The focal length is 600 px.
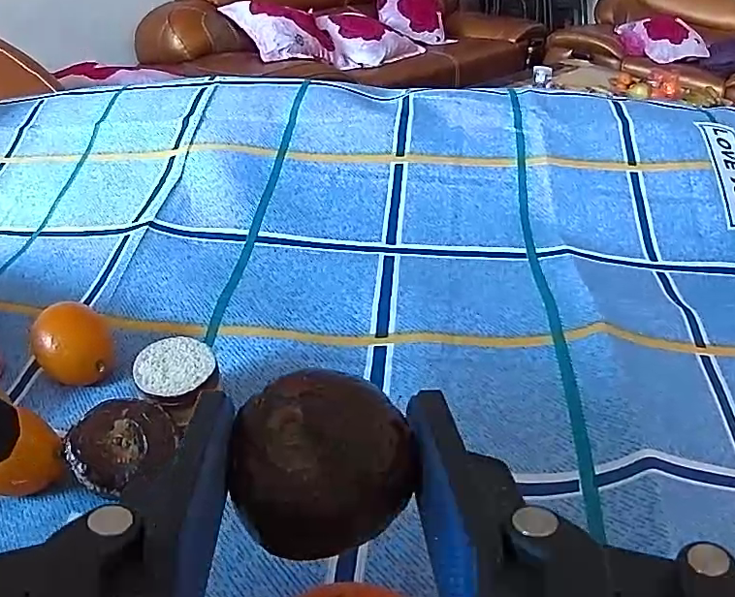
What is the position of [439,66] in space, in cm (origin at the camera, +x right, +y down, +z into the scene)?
(33.7, -103.0, 251.1)

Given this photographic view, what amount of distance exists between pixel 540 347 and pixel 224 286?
0.512 ft

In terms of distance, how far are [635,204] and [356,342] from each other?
0.676 ft

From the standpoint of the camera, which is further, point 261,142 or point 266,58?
point 266,58

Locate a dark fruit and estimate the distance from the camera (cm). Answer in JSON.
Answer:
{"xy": [324, 478], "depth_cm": 10.0}

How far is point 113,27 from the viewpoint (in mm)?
2241

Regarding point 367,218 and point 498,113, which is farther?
point 498,113

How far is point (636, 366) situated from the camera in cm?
23.5

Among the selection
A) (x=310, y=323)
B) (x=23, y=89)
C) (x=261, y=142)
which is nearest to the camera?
(x=310, y=323)

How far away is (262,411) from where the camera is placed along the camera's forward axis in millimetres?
108

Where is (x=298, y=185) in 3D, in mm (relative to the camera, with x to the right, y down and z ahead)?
(-43, -70, 365)

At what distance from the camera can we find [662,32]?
8.986 feet

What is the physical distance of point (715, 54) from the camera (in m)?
2.644

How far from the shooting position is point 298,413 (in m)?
0.105

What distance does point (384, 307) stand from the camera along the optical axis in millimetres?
282

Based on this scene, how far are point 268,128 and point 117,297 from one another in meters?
0.169

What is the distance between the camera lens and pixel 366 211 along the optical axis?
0.353 metres

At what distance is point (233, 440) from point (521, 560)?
0.057 metres
